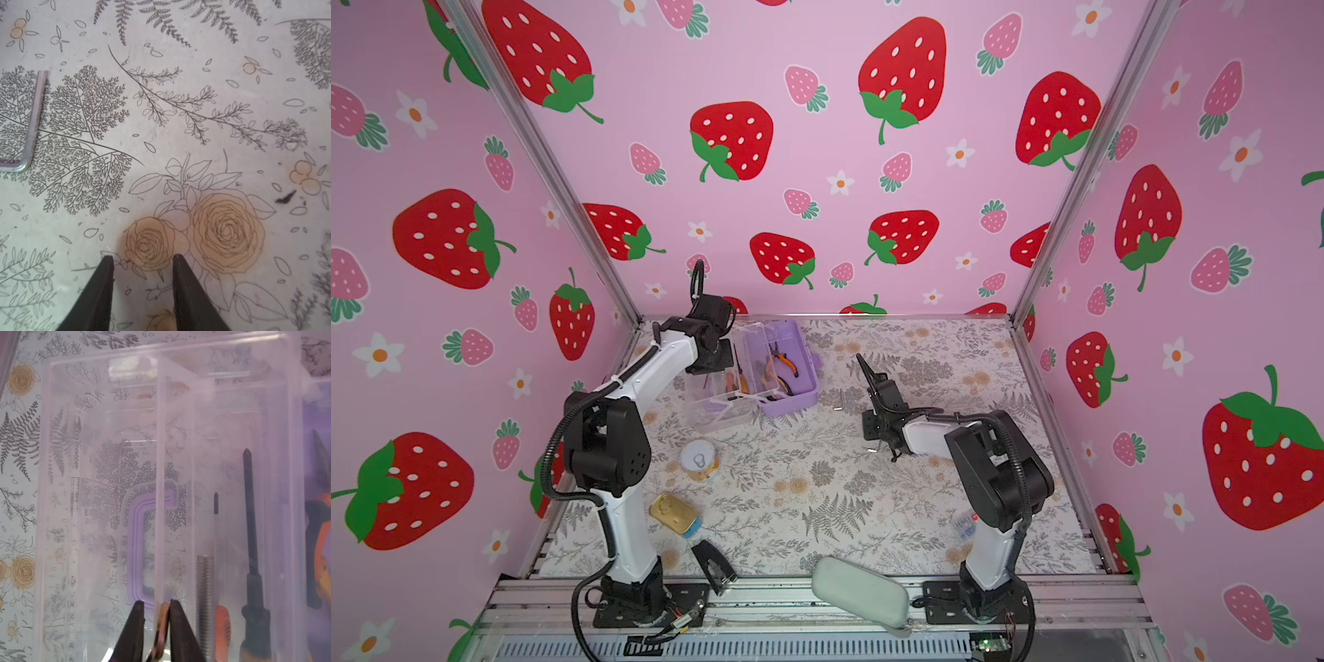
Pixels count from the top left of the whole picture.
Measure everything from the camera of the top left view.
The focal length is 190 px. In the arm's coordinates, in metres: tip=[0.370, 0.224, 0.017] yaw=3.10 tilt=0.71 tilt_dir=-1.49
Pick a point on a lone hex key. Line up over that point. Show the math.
Lone hex key: pixel (32, 120)
Going straight down, the gripper lands at: (141, 263)
Gap right in the image ≈ -0.068 m
Gap up in the image ≈ 0.078 m
Image right, in the arm's axes = (cos(yaw), sin(yaw)) = (cos(3.10), sin(3.10)) = (-0.999, 0.042)
Image up, in the arm's axes = (-sin(yaw), cos(yaw)) = (-0.042, -0.999)
Move = gap right · image right + gap up · image up = -0.068 · (-0.999, 0.042) + 0.078 · (-0.042, -0.999) = (0.065, -0.081) m
New position = tip + move = (0.370, 0.224) + (0.065, -0.081) = (0.435, 0.143) m
Length of the move = √(0.065² + (-0.081)²) = 0.104 m
Lined up before moving (within 0.02 m)? 0.104 ≥ 0.02, so no
